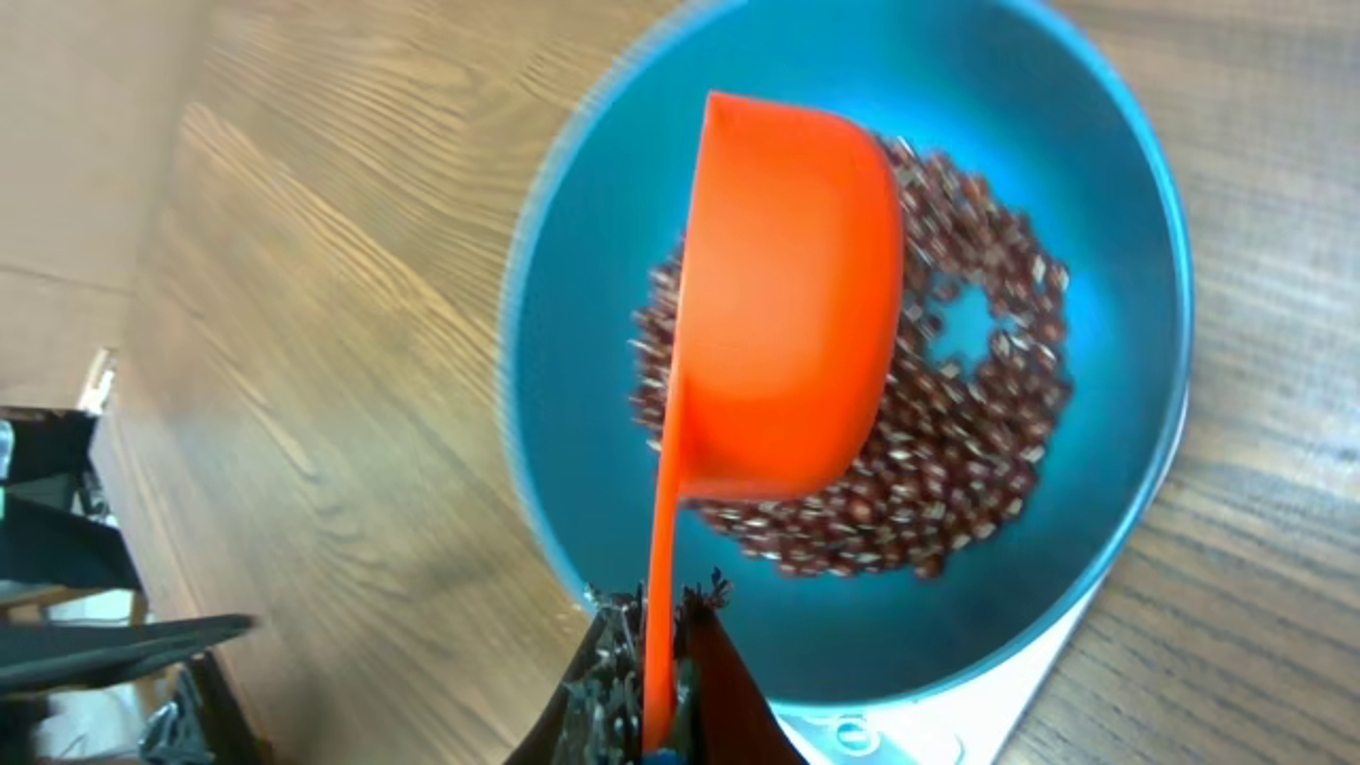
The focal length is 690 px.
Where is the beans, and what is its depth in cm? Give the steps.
Location: (978, 404)
Endpoints: (824, 574), (1013, 213)
Span in pixels = sqrt((1013 - 824)^2 + (574 - 213)^2) = 407 px
True span ≈ 11.1 cm
Distance from the camera = focal length * true span / span in pixels = 690 * 11.1 / 407 = 18.8 cm
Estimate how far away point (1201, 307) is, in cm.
19.0
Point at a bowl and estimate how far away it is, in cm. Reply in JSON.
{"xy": [1106, 553], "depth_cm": 11.1}
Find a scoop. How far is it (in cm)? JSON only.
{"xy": [787, 298], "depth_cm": 9.5}
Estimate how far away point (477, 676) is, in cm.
35.6
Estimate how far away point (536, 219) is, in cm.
20.4
